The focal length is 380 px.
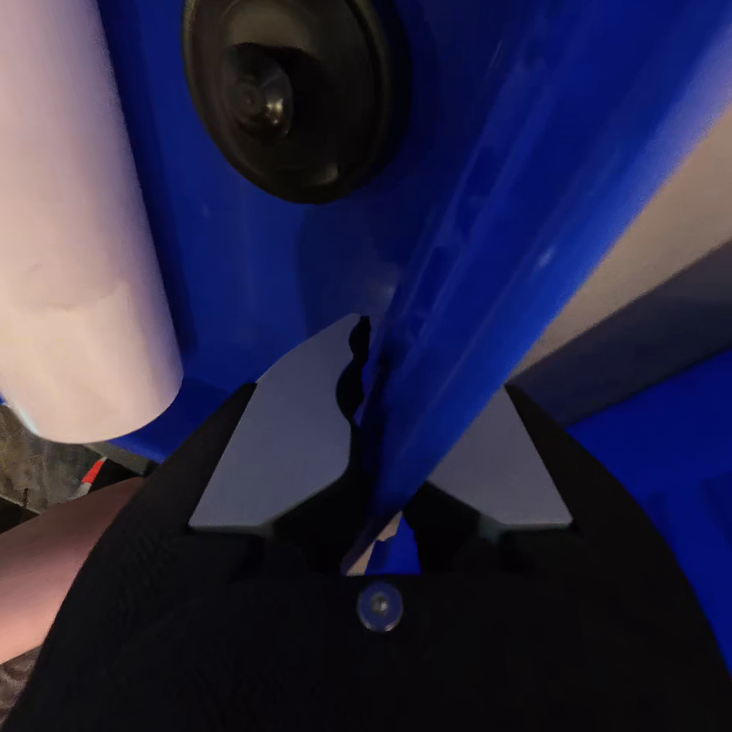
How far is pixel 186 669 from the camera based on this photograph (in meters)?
0.05

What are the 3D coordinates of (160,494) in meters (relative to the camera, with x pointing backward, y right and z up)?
(-0.073, -0.037, -0.023)

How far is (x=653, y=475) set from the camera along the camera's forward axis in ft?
0.42

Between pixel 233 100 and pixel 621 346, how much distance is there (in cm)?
16.2

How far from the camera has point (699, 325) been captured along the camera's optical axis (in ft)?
0.44

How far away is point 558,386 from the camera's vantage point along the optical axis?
0.17m

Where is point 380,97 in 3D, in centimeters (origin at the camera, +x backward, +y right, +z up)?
(-9.5, 0.4, 7.2)

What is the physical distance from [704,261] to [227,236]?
18.2 cm

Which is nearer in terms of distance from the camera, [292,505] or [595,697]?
[595,697]

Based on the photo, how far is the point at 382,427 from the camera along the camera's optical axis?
89mm

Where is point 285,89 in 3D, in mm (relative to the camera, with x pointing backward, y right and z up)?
(-94, -20, 71)

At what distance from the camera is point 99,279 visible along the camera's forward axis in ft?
0.47

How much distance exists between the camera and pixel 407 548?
0.674 ft

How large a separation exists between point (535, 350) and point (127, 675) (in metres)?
0.16

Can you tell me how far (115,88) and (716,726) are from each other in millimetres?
212

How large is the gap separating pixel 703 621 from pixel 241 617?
0.06 metres

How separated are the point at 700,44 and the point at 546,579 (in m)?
0.07

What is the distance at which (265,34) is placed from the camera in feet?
0.30

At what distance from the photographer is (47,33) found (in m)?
0.10
